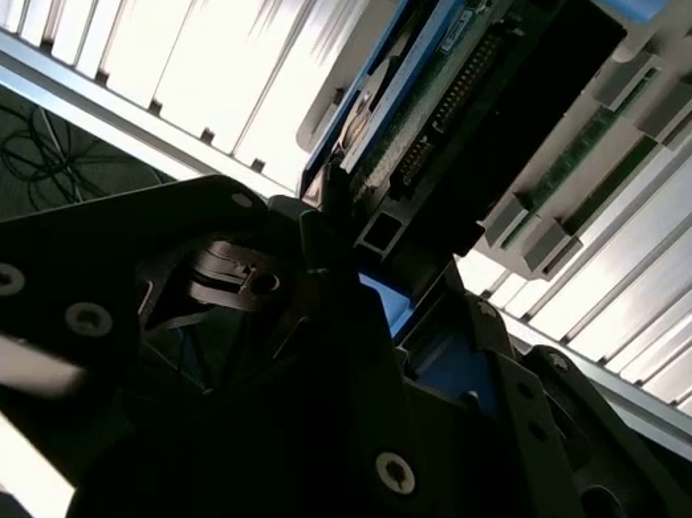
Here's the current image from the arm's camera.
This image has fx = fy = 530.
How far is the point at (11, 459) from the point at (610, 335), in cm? 43.8 cm
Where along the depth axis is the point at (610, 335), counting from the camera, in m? 0.421 m
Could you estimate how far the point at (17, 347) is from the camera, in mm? 62 mm
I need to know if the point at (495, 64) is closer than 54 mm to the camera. nope
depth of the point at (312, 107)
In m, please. 0.341 m
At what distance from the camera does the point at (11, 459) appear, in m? 0.065 m
